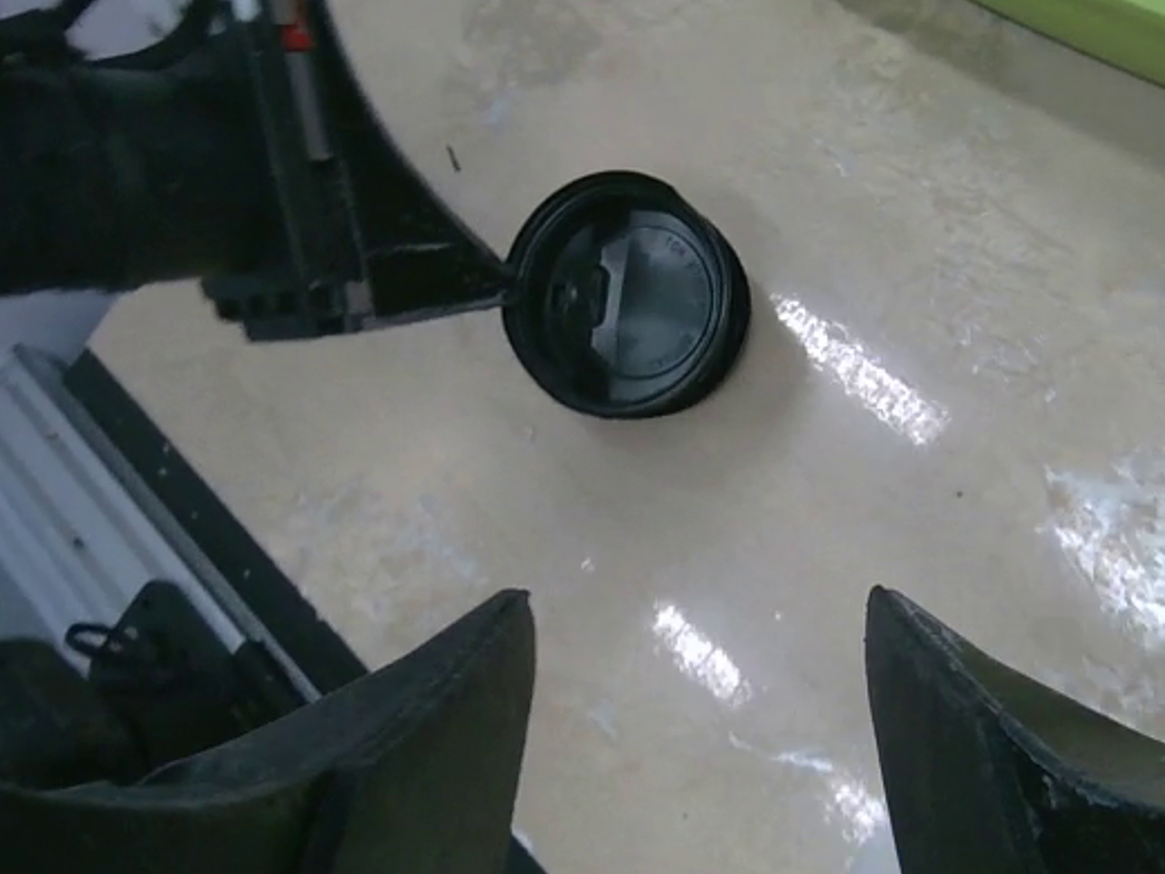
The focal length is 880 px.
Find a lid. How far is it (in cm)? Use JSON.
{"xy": [627, 311], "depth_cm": 36.1}
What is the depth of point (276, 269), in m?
0.259
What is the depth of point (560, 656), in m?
0.400
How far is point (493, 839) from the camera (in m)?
0.119
